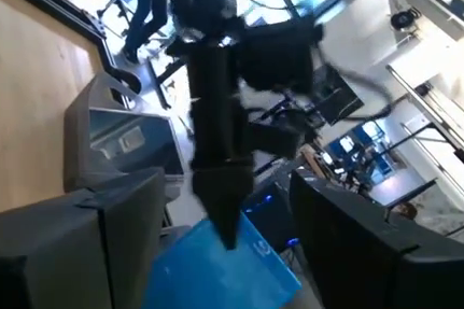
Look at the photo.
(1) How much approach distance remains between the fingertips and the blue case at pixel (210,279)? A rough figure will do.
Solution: 0.20 m
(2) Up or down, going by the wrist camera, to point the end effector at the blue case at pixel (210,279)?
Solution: down
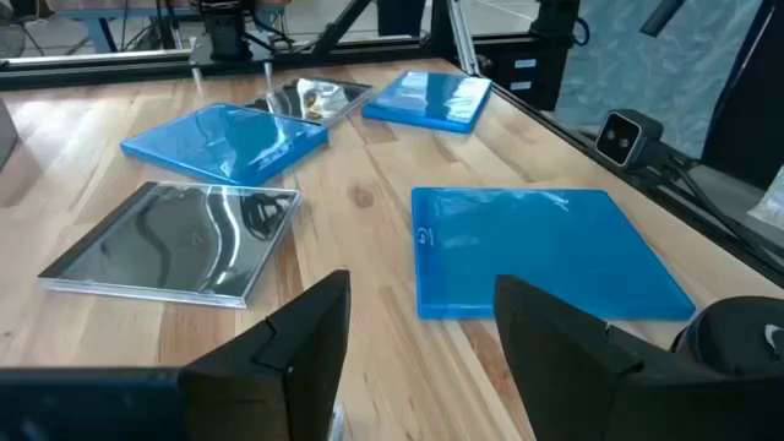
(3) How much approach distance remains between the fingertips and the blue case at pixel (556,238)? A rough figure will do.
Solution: 0.18 m
